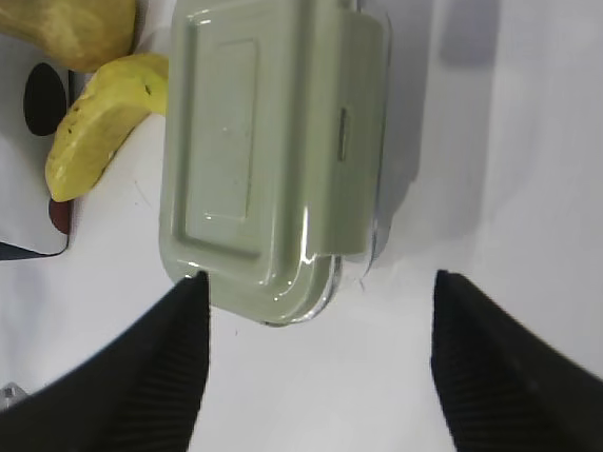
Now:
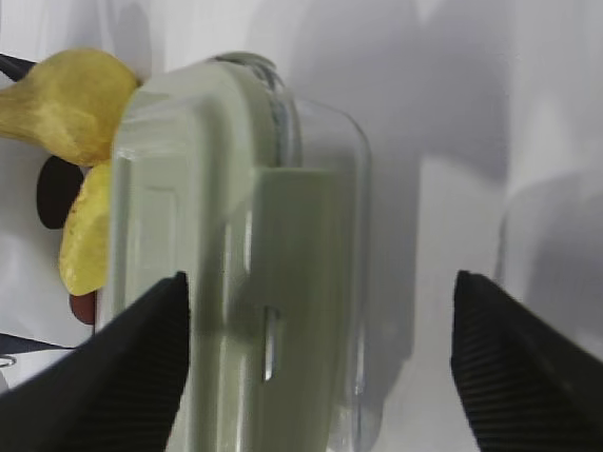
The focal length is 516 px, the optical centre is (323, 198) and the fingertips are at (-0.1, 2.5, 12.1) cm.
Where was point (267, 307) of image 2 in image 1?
[344, 109]
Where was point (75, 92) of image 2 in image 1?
out of view
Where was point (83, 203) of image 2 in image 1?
[89, 100]
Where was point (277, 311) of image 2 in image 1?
[349, 116]
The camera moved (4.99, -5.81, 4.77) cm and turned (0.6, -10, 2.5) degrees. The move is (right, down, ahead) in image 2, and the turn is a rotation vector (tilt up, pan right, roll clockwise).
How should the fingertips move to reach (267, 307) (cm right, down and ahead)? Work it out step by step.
In image 1: (344, 109)
Lens distortion: small
Without the rotation = (344, 109) rotated by (-0.6, 10, -2.5) degrees = (432, 110)
Parallax in y = 110 - 307 = -197 px
Pixels from centre = 110 - 198 = -88 px
Depth = (focal length × move down - pixels from centre × move ahead) / parallax = (516 × (-5.81) - (-88) × 4.77) / (-197) = (-2997.96 - (-419.76)) / (-197) = -2578.2 / (-197) = 13.1 cm
Right of the camera = (x - centre x) × depth / focal length = (267 - 323) × 13.1 / 516 = -1.4 cm
Down from the camera = (y - centre y) × depth / focal length = (307 - 198) × 13.1 / 516 = 2.8 cm
Offset = (right, down, depth) - fingertips = (-1.4, 2.8, 13.1) - (-0.1, 2.5, 12.1) = (-1.3, 0.3, 1.0) cm
Is that point where the fingertips would close? maybe
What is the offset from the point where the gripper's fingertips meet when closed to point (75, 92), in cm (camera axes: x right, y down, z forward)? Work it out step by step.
In image 1: out of view, so can't triangulate
Estimated depth ≈ 31.4 cm
Right of the camera ≈ -14.9 cm
Down from the camera ≈ -6.4 cm
Offset = (right, down, depth) - fingertips = (-14.9, -6.4, 31.4) - (-0.1, 2.5, 12.1) = (-14.8, -8.9, 19.3) cm
Is that point where the fingertips would close? no
